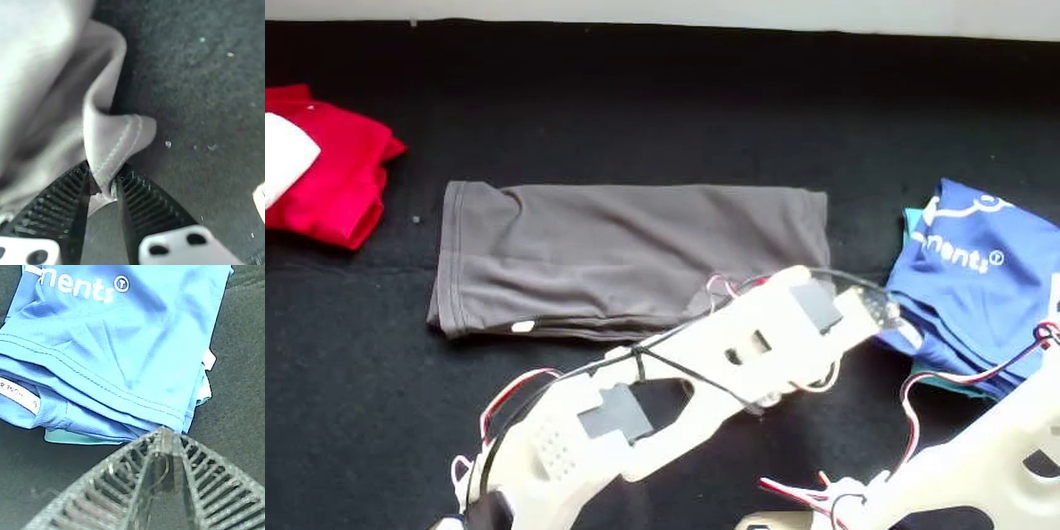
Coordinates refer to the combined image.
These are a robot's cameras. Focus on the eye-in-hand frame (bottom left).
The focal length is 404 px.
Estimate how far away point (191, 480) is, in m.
0.108
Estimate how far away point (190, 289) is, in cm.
34.6
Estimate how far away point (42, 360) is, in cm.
28.5
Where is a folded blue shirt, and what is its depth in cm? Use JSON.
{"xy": [118, 320], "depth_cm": 32.4}
